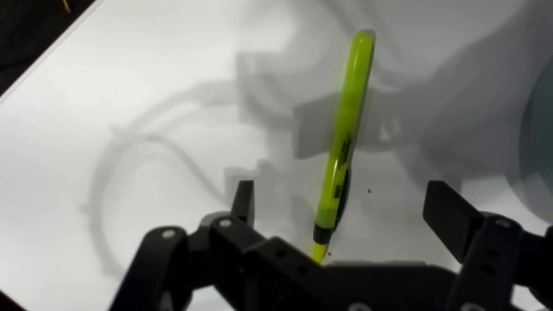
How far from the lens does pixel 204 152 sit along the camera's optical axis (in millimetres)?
204

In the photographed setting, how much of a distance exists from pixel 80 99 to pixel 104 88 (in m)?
0.017

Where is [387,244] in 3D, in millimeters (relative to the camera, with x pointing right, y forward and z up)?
(78, 227, -63)

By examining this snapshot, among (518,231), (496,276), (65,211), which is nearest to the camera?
(496,276)

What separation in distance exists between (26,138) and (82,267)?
0.098m

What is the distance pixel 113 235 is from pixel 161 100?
0.104 meters

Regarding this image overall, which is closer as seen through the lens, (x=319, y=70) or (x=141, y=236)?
(x=319, y=70)

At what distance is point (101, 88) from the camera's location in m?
0.191

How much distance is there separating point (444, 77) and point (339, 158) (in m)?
0.079

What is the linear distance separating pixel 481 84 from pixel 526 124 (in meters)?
0.042

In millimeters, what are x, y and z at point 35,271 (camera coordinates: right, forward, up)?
(-177, 231, -83)

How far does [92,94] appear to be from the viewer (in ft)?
0.631

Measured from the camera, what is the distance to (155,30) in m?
0.181

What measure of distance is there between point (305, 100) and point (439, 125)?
0.087m

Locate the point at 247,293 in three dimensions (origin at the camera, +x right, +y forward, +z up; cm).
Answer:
(-1.0, 9.9, -4.2)

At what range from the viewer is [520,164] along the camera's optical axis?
0.209m

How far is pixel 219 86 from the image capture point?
191mm

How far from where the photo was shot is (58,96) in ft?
0.631

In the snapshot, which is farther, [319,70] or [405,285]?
[319,70]

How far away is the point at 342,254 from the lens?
229 millimetres

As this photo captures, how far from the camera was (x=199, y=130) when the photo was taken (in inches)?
7.86

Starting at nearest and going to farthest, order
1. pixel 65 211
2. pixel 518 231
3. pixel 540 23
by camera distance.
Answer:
pixel 518 231, pixel 540 23, pixel 65 211

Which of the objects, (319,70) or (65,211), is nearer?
(319,70)
